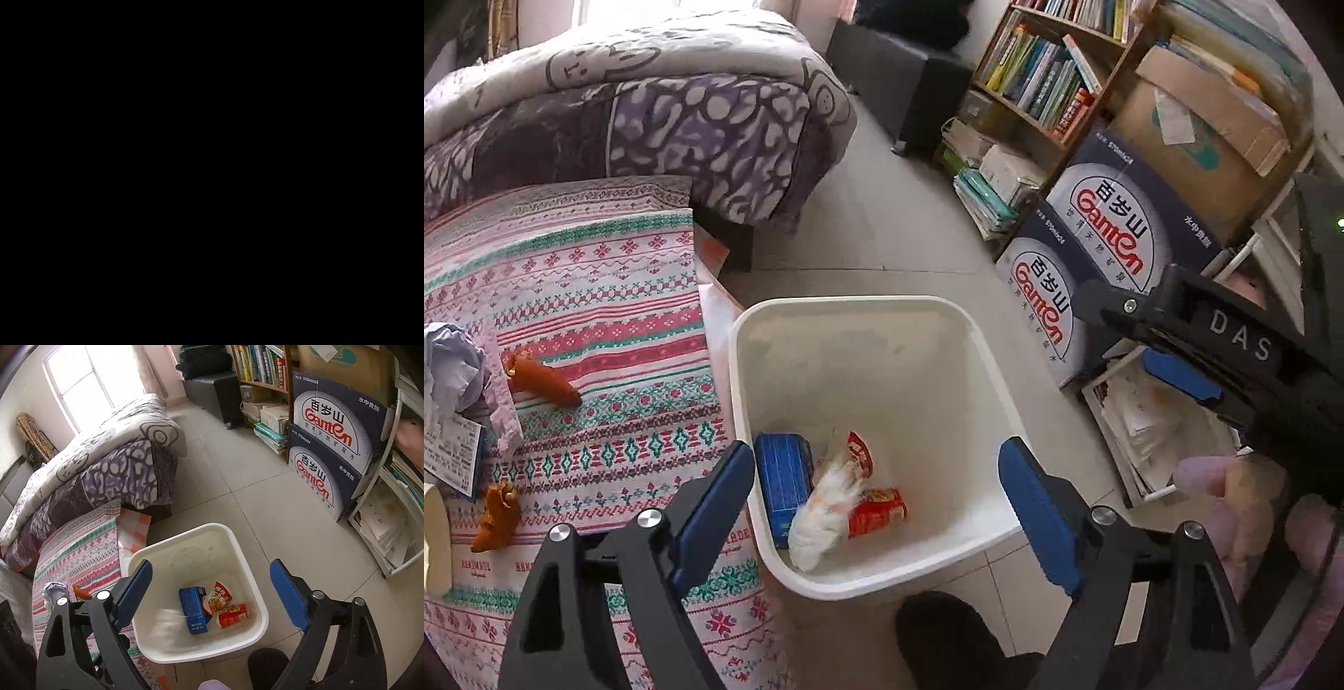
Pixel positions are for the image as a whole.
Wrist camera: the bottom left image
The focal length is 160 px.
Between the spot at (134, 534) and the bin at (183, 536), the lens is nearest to the bin at (183, 536).
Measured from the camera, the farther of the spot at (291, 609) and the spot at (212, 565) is the spot at (212, 565).
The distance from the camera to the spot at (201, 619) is 39.4 centimetres.
